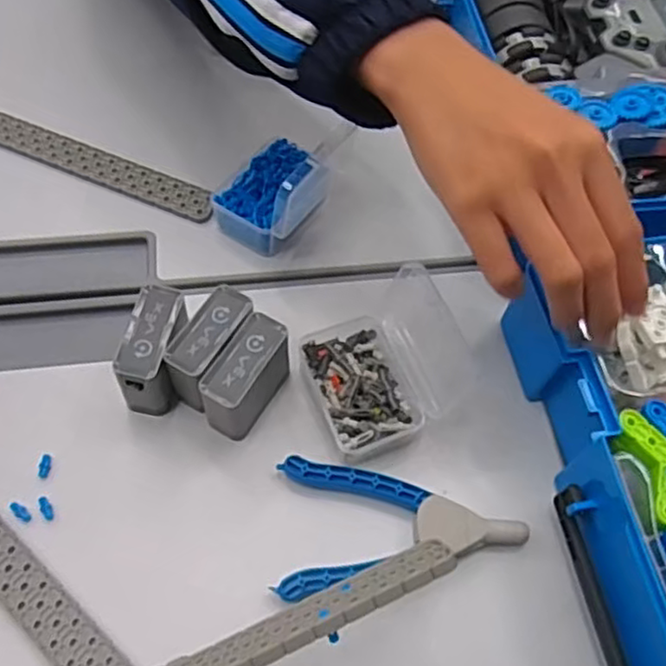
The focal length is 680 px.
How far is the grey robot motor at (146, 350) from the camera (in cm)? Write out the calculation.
Edges: (158, 285), (140, 413)
Actual size across the view ≈ 7.2 cm
Apparent size = √((158 - 140)² + (413 - 285)²) = 129 px
Depth = focal length · actual size / apparent size = 680 · 7.2 / 129 = 38.0 cm
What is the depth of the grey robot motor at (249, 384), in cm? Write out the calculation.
Edges: (284, 325), (211, 427)
Actual size across the view ≈ 6.9 cm
Apparent size = √((284 - 211)² + (427 - 325)²) = 125 px
Depth = focal length · actual size / apparent size = 680 · 6.9 / 125 = 37.5 cm
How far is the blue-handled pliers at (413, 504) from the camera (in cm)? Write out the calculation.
Edges: (270, 589), (527, 527)
Actual size across the view ≈ 13.9 cm
Apparent size = √((527 - 270)² + (589 - 527)²) = 264 px
Depth = focal length · actual size / apparent size = 680 · 13.9 / 264 = 35.8 cm
